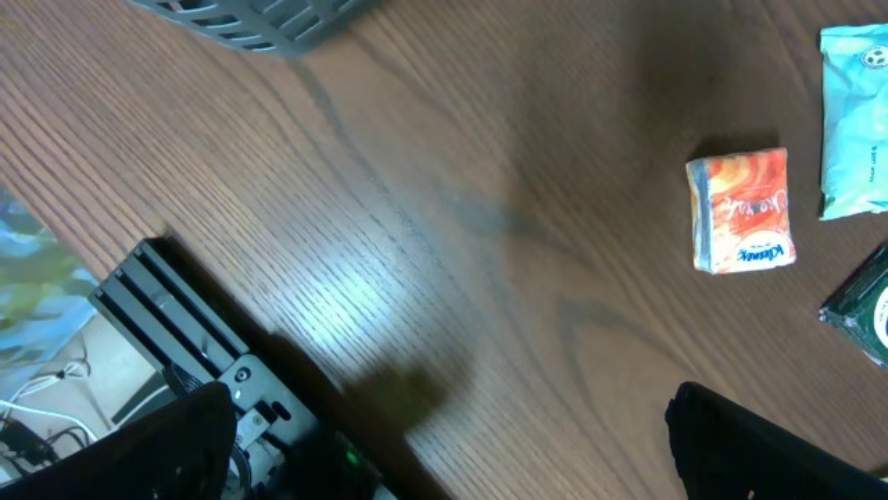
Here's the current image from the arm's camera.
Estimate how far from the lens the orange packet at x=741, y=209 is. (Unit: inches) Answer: 10.6 in
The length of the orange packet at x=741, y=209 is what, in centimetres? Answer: 7.2 cm
